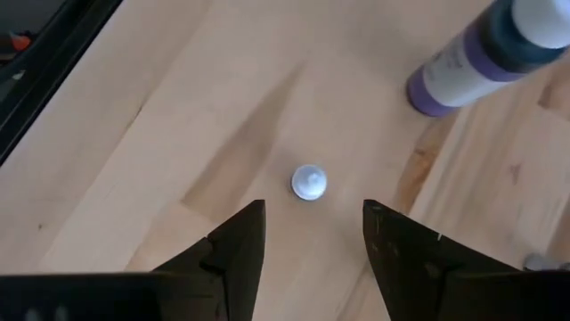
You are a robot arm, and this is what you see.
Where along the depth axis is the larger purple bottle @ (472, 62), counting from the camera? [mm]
130 mm

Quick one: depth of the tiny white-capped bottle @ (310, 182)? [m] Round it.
0.14 m

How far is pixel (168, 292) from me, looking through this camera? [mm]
37 mm

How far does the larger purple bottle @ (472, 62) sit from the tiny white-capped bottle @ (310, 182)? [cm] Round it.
9 cm

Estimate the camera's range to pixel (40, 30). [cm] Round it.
18 cm

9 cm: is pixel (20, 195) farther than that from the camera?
yes

